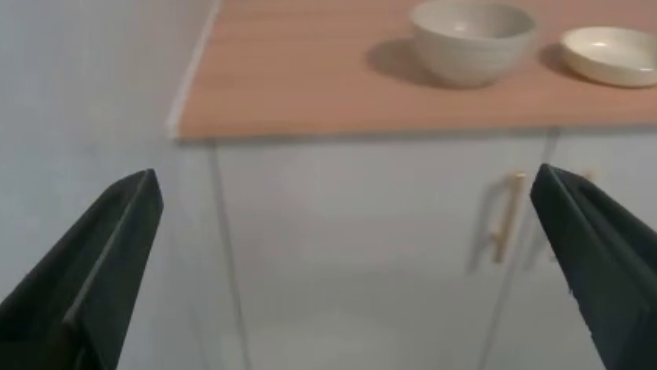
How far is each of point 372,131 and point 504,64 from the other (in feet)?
0.519

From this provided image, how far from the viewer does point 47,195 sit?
0.269 meters

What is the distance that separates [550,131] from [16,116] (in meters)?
0.510

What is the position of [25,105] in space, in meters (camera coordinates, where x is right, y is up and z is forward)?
(-0.151, 0.040, 0.248)

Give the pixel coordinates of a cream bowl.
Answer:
(473, 38)

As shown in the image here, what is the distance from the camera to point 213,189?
1.878ft

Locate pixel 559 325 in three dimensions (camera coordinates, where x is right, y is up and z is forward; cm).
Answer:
(35.7, -21.8, 78.1)

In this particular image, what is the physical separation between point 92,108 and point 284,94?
265 mm

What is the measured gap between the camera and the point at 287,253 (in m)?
0.648

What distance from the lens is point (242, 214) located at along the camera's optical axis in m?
0.599

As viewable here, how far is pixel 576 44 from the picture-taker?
665 millimetres

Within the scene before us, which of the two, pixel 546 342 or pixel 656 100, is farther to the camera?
pixel 546 342

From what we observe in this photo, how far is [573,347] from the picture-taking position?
815 millimetres

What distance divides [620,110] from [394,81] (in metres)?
0.242

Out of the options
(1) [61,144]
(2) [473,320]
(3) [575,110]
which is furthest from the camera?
(2) [473,320]

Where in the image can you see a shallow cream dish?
[623,55]

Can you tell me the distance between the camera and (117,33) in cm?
36.5

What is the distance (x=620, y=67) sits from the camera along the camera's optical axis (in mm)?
583

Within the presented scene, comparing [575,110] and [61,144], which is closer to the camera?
[61,144]
